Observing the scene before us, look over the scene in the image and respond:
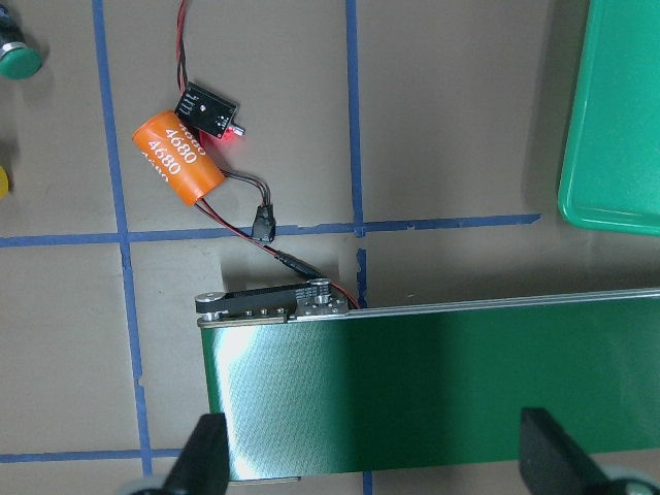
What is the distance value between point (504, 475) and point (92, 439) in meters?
0.455

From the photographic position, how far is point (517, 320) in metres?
0.431

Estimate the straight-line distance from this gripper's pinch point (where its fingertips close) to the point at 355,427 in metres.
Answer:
0.302

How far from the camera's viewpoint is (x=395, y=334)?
1.409 feet

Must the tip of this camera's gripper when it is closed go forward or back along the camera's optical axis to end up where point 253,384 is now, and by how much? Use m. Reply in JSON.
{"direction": "forward", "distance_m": 0.275}

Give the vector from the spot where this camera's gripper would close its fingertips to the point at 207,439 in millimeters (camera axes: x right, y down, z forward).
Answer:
(-46, -7, -33)

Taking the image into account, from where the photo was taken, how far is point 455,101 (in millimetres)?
469

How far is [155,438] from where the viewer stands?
1.701ft

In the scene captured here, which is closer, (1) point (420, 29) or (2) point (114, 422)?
(1) point (420, 29)

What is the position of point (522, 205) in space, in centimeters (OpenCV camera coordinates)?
(19.3, -4.4, 48.6)

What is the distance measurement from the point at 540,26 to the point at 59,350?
58.5cm

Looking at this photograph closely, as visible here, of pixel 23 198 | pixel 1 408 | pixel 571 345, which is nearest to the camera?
pixel 571 345

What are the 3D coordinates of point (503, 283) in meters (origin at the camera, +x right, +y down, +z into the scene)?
(0.178, 0.035, 0.498)

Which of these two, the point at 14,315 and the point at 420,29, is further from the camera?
the point at 14,315

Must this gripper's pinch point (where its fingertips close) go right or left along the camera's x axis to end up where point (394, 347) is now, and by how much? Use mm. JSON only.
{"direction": "right", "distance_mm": 43}

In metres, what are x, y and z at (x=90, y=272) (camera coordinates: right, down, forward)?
(-0.248, 0.024, 0.489)

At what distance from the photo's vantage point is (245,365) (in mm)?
432

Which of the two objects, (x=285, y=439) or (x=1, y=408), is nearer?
(x=285, y=439)

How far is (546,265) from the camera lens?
49.7 centimetres

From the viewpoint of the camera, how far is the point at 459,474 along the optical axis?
1.744ft

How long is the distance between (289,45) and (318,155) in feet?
0.349

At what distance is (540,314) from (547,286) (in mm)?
81

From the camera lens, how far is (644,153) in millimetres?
479

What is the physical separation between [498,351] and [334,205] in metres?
0.208

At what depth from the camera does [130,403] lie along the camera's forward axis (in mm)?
512

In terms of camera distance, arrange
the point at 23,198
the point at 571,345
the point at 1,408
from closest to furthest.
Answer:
the point at 571,345 → the point at 23,198 → the point at 1,408

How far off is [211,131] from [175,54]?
82mm
